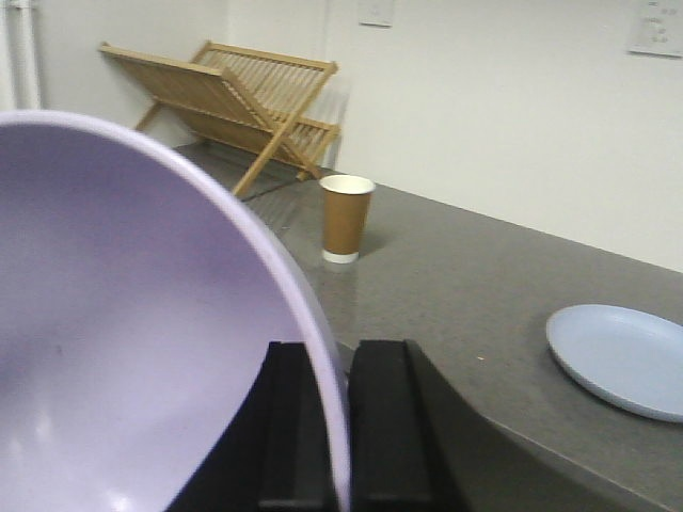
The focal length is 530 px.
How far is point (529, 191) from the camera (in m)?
1.088
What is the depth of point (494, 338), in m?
0.721
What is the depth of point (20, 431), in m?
0.160
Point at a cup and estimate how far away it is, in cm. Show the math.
Location: (347, 192)
Edges: (347, 175), (347, 262)
Size in the image = 262 - 175 = 87 px
True size ~ 15.1 cm
Distance = focal length * true size / size in the image = 530 * 15.1 / 87 = 92.0 cm
